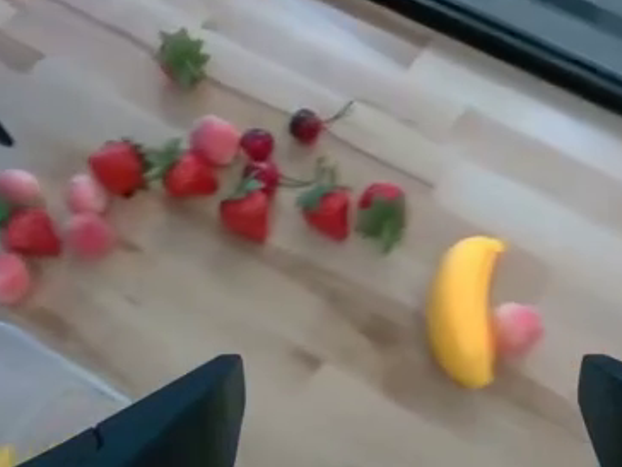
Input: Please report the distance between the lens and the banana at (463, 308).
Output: 0.321 m
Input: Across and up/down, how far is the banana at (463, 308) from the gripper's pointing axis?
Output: 0.040 m right, 0.071 m down
